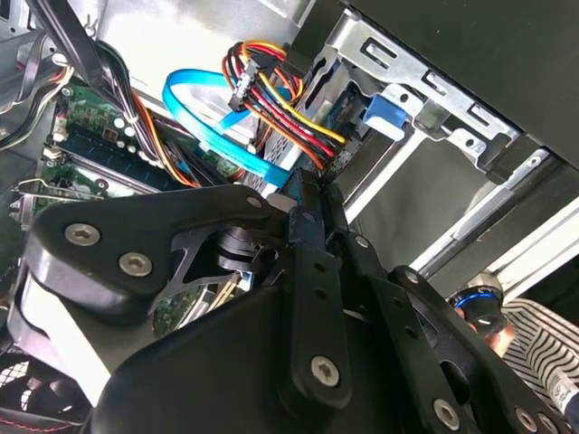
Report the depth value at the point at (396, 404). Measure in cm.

7.1 cm.

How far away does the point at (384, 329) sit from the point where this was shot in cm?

8.4 cm.

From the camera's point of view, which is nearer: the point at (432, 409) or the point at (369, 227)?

The point at (432, 409).

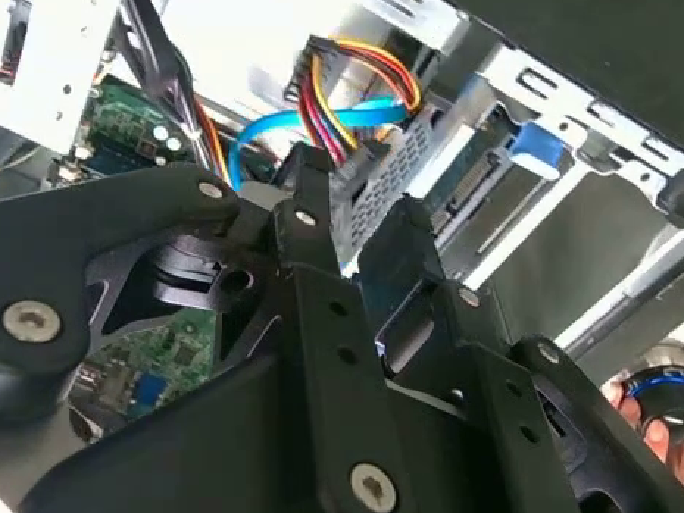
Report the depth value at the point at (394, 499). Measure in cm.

6.5 cm.

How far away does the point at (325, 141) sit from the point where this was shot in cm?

17.8 cm.

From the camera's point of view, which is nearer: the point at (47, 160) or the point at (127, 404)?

The point at (47, 160).

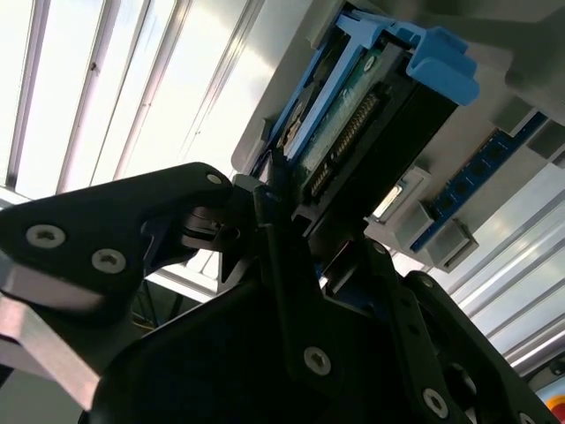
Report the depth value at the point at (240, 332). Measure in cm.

7.2 cm.

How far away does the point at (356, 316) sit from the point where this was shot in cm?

9.0 cm.

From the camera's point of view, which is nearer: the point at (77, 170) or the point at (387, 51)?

The point at (387, 51).

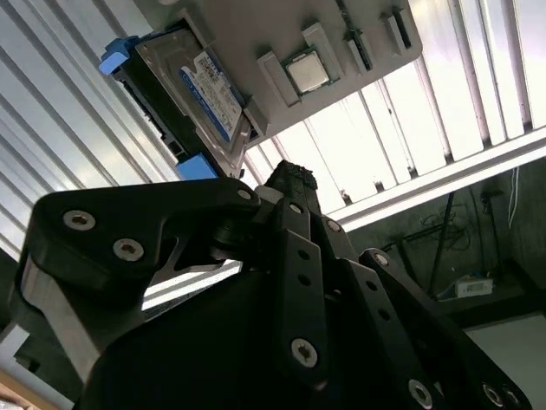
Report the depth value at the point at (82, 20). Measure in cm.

31.8 cm.

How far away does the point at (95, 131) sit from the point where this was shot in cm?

37.8 cm.

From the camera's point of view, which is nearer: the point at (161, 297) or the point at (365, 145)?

The point at (365, 145).

